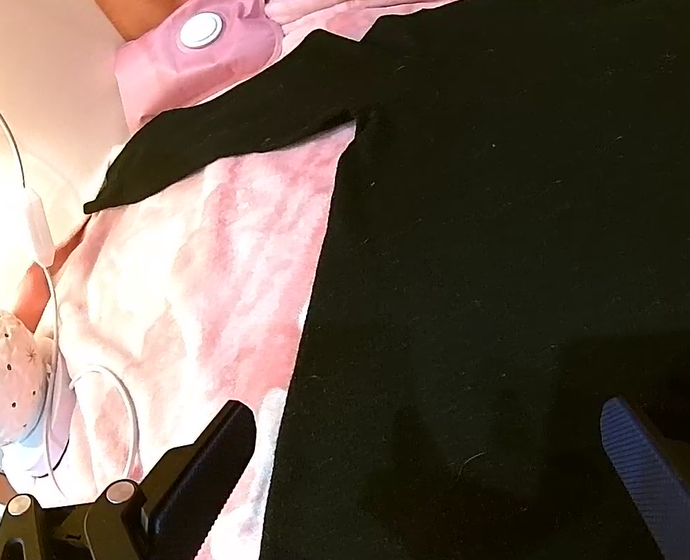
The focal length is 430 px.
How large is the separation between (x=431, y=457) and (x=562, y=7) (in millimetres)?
374

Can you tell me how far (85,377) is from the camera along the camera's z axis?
0.308 meters

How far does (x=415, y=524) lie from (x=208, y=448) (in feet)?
0.366

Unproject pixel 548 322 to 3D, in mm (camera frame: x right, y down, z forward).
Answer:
(94, 20, 181)

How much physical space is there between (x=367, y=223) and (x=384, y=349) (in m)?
0.079

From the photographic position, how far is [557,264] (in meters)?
0.192

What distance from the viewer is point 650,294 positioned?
164 millimetres

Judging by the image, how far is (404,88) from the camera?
11.90 inches

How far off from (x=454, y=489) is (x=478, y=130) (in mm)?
215

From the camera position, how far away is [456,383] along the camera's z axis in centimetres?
18.6

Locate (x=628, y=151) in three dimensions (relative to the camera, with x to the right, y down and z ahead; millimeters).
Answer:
(164, -78, 202)

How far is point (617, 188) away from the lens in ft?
0.641

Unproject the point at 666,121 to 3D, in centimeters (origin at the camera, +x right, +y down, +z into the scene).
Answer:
(19.8, -10.3, 19.9)

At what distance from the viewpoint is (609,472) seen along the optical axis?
0.138 m

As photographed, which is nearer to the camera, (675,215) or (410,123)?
(675,215)

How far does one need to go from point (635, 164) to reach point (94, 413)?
41.5cm

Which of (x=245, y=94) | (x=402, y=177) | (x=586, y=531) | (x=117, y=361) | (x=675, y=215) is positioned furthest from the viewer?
(x=245, y=94)

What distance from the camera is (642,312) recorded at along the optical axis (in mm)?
162

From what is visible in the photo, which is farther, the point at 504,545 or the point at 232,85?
the point at 232,85

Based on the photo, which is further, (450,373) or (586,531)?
(450,373)

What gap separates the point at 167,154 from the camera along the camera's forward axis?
0.399m

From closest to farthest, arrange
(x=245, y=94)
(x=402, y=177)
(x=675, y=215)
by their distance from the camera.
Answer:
1. (x=675, y=215)
2. (x=402, y=177)
3. (x=245, y=94)

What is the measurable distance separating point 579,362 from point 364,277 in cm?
12.0
